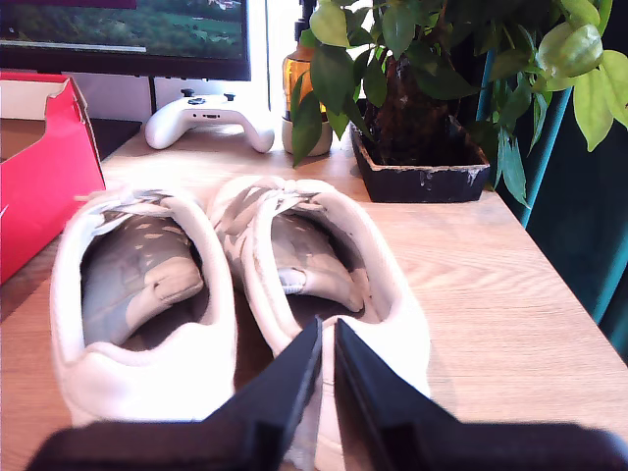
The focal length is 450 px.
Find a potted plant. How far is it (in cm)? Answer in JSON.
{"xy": [423, 148], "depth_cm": 50.3}
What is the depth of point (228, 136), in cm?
59.3
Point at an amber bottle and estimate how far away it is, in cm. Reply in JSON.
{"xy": [294, 78], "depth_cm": 49.2}
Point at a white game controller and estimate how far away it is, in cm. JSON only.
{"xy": [211, 123], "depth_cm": 56.9}
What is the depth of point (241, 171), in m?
0.508
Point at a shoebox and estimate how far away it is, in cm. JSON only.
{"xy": [45, 167], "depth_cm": 36.1}
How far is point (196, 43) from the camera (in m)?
0.408
